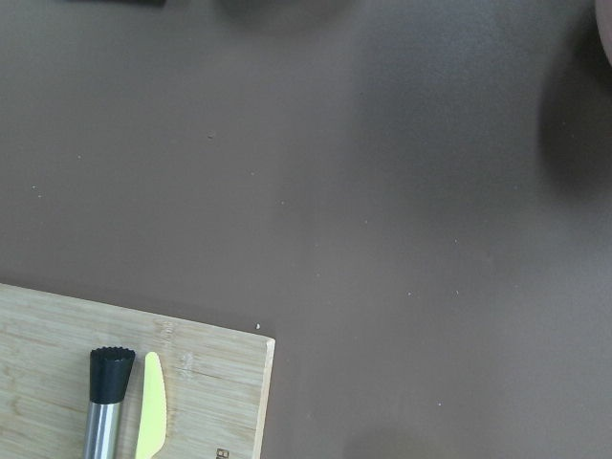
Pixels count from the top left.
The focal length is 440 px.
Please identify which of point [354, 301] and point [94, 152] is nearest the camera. point [354, 301]
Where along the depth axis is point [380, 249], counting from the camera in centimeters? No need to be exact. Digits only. 33
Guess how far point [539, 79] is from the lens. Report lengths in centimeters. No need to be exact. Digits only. 31
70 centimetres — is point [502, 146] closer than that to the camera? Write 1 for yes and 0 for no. 1
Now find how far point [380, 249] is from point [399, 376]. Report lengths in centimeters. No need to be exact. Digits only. 9
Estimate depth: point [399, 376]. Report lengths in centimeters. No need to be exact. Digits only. 32
